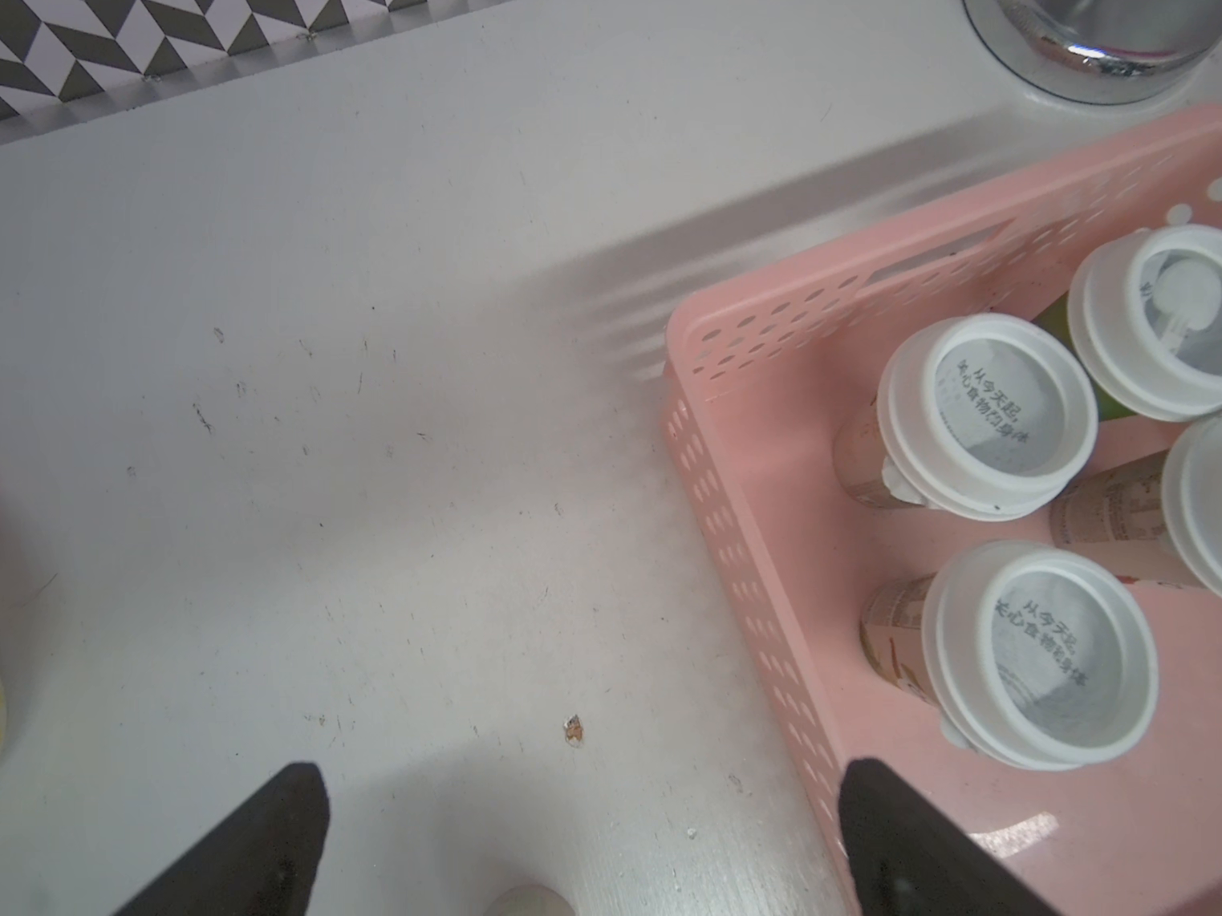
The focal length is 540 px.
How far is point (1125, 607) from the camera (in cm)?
18.1
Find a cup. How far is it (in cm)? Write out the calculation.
Location: (1016, 640)
Edges: (977, 751), (1049, 547)
Size in pixels = √((1049 − 977)² + (751 − 547)²) = 216 px
Real size ≈ 7.0 cm
Depth = focal length × real size / size in pixels = 540 × 7.0 / 216 = 17.5 cm
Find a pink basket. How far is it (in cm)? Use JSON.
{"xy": [1144, 833], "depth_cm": 23.7}
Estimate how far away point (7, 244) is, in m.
0.293
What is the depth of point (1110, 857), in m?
0.235
